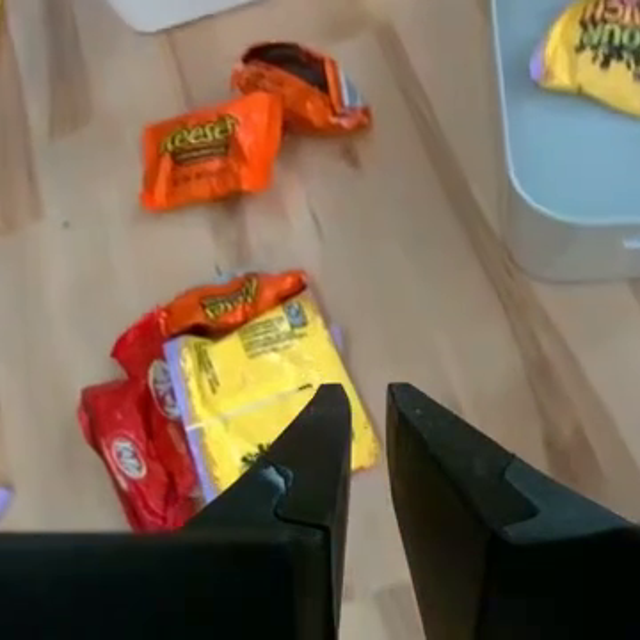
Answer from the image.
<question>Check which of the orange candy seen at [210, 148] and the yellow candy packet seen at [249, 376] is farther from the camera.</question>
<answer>the orange candy</answer>
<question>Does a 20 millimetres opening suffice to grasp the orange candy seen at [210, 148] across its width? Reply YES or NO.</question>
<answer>NO</answer>
